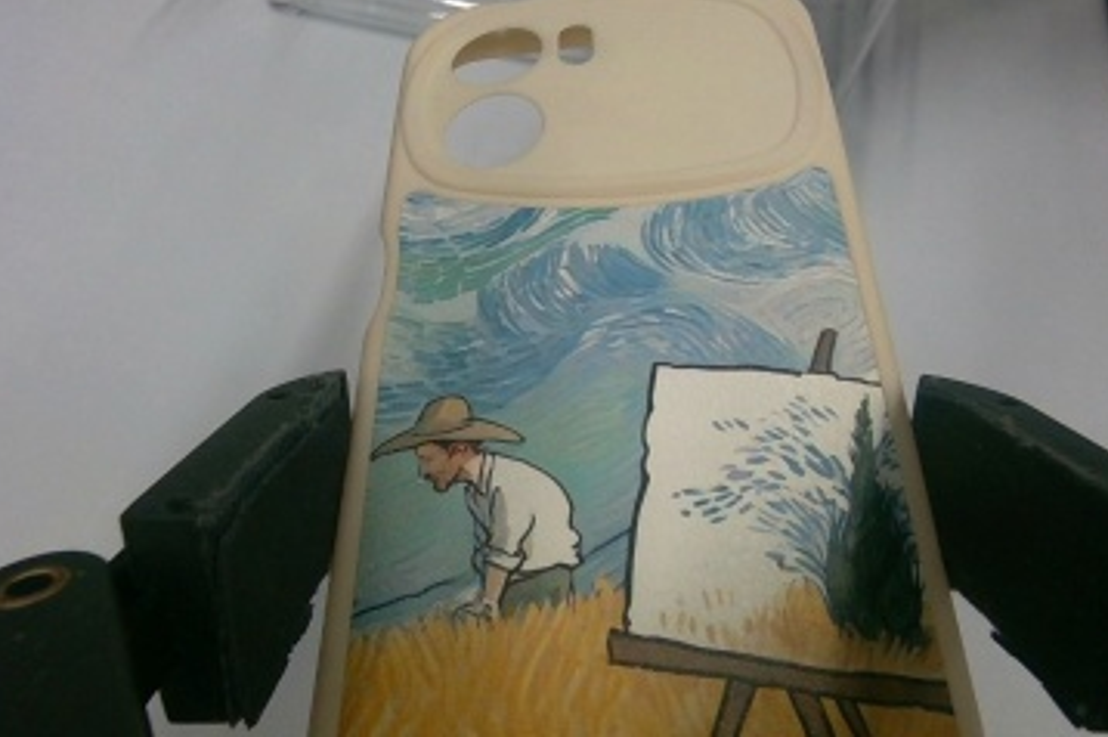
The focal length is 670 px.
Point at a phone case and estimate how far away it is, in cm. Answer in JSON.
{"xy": [636, 562], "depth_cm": 7.6}
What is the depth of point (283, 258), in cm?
23.5
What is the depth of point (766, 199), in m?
0.10
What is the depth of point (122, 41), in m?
0.28
